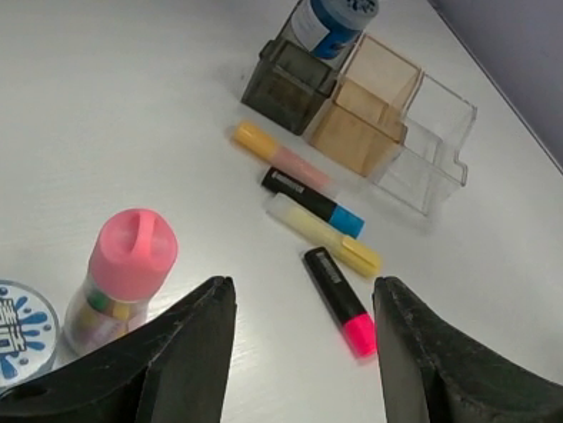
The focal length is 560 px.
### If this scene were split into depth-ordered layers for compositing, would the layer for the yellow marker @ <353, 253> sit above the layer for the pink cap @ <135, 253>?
No.

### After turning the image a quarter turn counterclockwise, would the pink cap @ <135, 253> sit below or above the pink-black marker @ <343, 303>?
Below.

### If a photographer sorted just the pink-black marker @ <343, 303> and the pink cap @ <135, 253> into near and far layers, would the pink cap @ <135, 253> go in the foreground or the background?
The foreground.

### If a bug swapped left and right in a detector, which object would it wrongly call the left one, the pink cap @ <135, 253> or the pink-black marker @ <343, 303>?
The pink-black marker.

